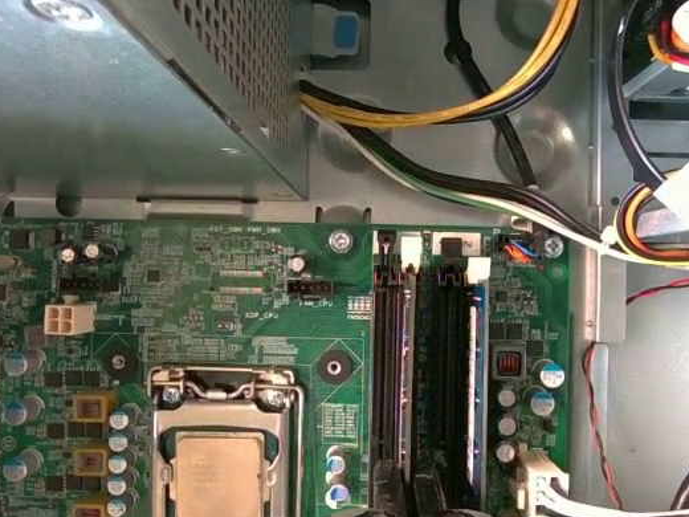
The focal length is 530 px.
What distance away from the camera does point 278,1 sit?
0.454 ft

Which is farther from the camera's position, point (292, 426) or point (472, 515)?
point (292, 426)

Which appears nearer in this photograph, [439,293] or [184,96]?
[184,96]

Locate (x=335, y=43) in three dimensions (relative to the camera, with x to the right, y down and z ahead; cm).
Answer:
(-0.3, -7.9, 19.5)

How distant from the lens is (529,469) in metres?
0.15

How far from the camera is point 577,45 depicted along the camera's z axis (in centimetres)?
18.9

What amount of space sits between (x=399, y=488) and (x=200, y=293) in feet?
0.32

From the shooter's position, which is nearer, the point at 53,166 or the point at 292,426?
the point at 53,166

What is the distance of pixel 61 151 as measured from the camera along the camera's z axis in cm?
12.4

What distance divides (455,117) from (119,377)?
0.464 ft

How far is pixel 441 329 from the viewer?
6.50 inches

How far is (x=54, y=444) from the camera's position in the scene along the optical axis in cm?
18.6

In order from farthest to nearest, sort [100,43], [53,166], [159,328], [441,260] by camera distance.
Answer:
[159,328] → [441,260] → [53,166] → [100,43]

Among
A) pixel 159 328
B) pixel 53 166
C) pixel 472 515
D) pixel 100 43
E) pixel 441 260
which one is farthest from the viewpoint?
pixel 159 328

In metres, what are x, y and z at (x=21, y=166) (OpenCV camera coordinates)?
(-0.086, -0.024, 0.144)

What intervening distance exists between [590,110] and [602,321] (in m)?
0.08

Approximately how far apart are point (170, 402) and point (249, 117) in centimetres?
11.4

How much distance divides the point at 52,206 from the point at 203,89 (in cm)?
14.3

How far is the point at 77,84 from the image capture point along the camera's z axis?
0.08 meters

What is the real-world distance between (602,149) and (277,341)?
13.3cm

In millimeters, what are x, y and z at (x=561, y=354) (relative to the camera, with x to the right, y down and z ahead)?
(75, 33, 176)

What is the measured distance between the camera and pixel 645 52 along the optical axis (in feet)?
0.52

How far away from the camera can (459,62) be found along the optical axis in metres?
0.19
